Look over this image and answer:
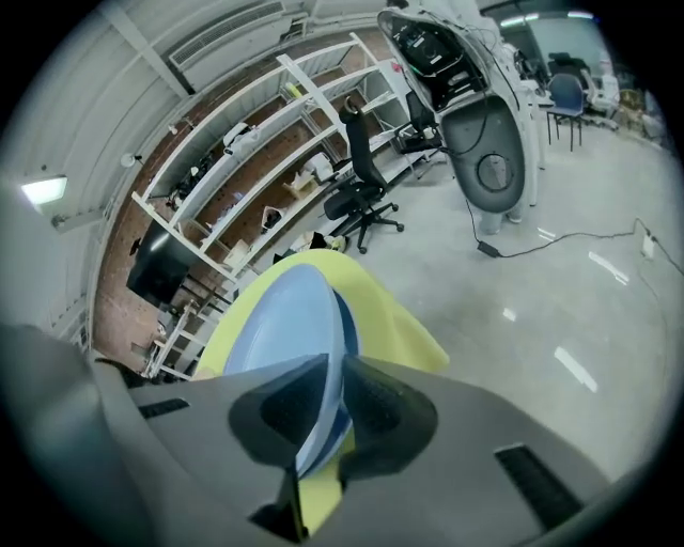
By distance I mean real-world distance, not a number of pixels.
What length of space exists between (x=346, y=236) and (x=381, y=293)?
1644 millimetres

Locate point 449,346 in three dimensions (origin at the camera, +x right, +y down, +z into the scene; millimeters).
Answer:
(504, 324, 627)

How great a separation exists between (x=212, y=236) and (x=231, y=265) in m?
0.376

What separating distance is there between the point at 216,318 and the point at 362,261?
254.6cm

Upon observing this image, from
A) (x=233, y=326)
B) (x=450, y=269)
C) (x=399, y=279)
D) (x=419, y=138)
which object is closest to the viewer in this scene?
(x=233, y=326)

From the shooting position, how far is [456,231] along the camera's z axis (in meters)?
0.969

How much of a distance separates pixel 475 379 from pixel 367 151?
146.9cm

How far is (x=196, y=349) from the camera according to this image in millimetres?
2344

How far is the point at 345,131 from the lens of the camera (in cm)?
131.9

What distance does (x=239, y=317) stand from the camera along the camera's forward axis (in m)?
0.412

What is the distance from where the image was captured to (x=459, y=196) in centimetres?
114.1

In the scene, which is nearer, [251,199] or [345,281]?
[345,281]

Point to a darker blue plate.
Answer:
[346,322]

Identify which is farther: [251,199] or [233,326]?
[251,199]

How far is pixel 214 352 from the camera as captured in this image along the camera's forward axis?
37.5 centimetres

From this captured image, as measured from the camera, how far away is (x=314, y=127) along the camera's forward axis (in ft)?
5.414

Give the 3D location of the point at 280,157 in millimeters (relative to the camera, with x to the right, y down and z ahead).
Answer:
(-753, -1520, 1735)

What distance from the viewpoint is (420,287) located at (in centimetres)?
90.6
